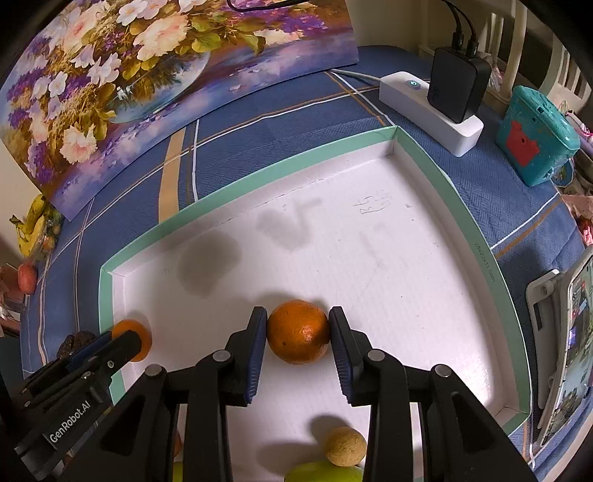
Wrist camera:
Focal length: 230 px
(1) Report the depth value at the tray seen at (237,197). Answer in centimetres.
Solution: Around 15.9 centimetres.
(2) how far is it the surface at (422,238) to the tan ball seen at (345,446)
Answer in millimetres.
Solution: Around 137 millimetres.
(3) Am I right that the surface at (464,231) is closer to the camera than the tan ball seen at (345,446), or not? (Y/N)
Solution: N.
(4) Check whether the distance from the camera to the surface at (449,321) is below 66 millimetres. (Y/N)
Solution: N.
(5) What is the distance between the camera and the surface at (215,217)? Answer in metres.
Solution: Around 0.167 metres.
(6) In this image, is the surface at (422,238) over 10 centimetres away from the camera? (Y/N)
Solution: Y.
